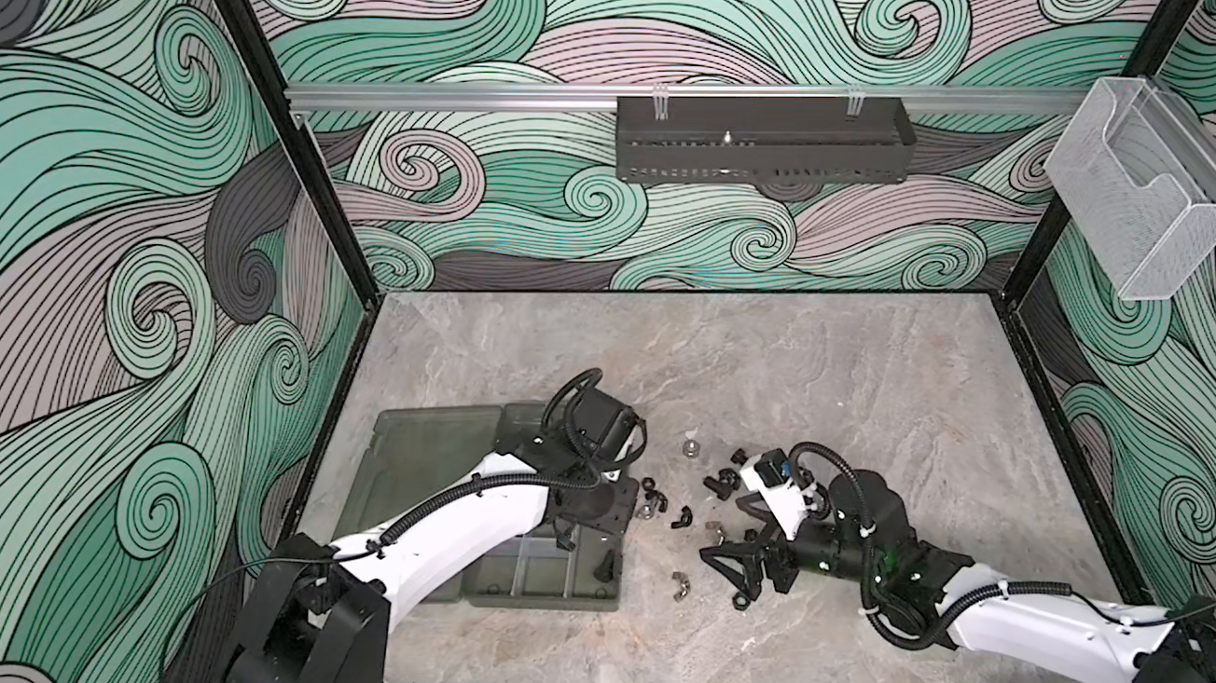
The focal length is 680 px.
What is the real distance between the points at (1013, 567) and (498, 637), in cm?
68.8
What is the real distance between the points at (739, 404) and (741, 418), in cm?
2.6
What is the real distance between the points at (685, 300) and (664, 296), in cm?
4.0
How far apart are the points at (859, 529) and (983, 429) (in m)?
0.53
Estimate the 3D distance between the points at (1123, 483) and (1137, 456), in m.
0.05
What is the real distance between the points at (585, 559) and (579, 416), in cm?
31.7
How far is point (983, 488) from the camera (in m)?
0.99
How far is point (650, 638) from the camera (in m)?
0.85
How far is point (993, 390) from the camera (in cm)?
110.5
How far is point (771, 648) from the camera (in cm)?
84.2
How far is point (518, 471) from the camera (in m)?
0.58
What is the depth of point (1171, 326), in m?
0.91
